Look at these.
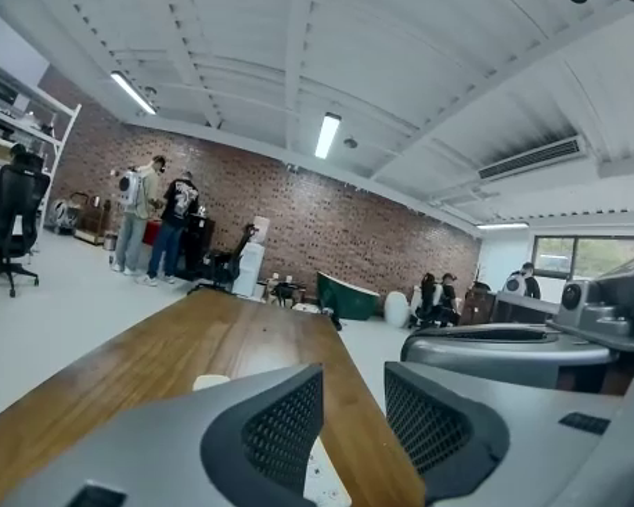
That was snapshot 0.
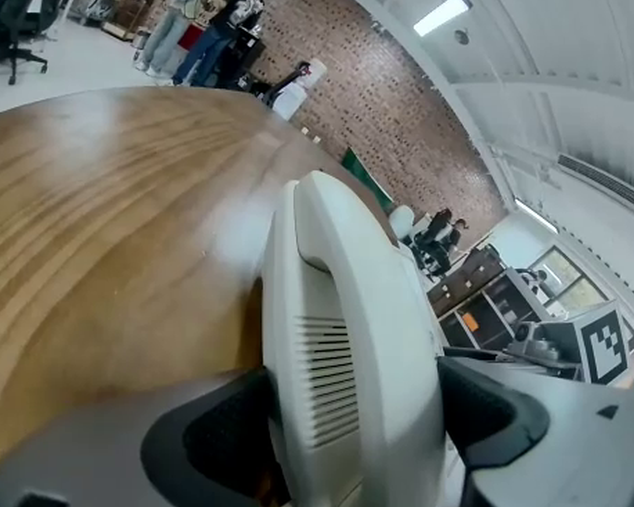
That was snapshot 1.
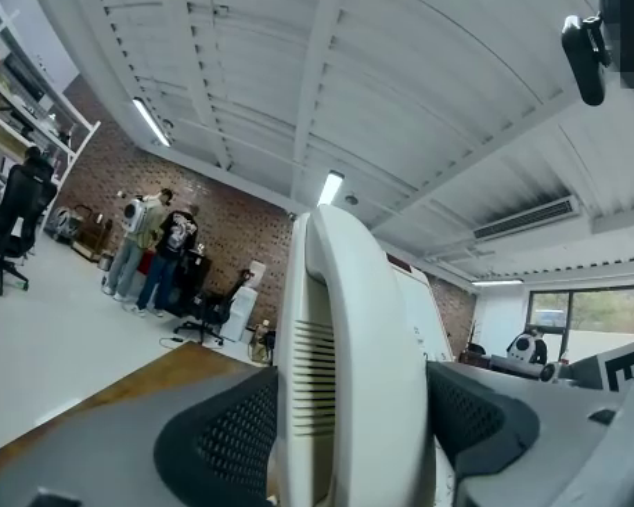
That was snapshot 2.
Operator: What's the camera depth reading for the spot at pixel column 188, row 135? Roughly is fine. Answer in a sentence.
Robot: The spot at pixel column 188, row 135 has a depth from the camera of 3.4 meters.
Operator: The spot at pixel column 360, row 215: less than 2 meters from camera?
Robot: Nope.
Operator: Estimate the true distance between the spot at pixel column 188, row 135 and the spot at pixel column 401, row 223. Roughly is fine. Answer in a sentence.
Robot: The real-world distance between the spot at pixel column 188, row 135 and the spot at pixel column 401, row 223 is approximately 4.3 meters.
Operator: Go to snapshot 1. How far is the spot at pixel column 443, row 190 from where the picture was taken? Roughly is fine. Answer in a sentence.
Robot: The picture puts the spot at pixel column 443, row 190 at a depth of 3.6 meters.
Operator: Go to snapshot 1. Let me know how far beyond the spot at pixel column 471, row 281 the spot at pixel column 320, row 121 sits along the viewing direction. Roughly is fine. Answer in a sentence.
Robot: The spot at pixel column 320, row 121 is farther from the camera than the spot at pixel column 471, row 281 by 1.6 meters.
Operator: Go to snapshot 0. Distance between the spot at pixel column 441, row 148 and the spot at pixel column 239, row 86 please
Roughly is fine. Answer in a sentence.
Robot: The estimated distance from the spot at pixel column 239, row 86 to the spot at pixel column 441, row 148 is 2.9 meters.
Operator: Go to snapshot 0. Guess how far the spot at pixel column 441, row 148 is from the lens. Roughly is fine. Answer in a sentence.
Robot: The distance between the lens and the spot at pixel column 441, row 148 is 2.4 meters.
